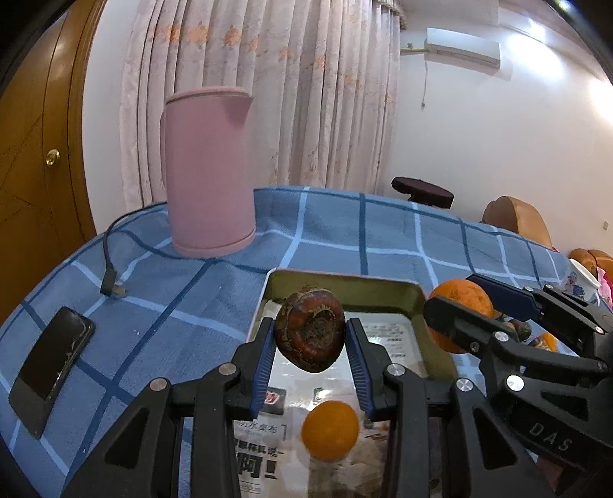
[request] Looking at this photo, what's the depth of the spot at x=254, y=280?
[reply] From the look of it, the spot at x=254, y=280 is 270 mm from the camera.
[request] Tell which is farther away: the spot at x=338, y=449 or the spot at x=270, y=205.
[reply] Of the pair the spot at x=338, y=449 and the spot at x=270, y=205, the one farther out is the spot at x=270, y=205.
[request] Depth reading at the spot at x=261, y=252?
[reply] The z-distance from the camera to the spot at x=261, y=252 is 322 mm.
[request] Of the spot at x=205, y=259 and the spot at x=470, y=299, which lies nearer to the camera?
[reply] Looking at the spot at x=205, y=259 and the spot at x=470, y=299, the camera sits closer to the spot at x=470, y=299.
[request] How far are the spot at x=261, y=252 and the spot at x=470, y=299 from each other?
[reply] The segment joining the spot at x=261, y=252 and the spot at x=470, y=299 has a length of 267 mm.
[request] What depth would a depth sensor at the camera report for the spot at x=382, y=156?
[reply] The estimated depth of the spot at x=382, y=156 from the camera is 2157 mm.
